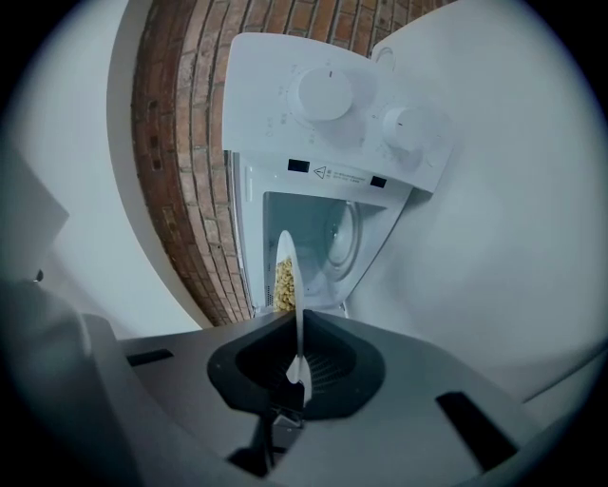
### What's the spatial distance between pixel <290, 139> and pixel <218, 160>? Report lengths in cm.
39.4 centimetres

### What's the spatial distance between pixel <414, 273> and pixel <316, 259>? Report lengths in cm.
32.8 centimetres

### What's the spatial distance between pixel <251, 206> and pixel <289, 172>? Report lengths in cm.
6.0 centimetres

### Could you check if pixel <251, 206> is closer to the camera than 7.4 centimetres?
nope

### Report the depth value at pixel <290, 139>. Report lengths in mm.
97 millimetres

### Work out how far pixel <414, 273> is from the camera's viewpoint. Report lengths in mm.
188 millimetres

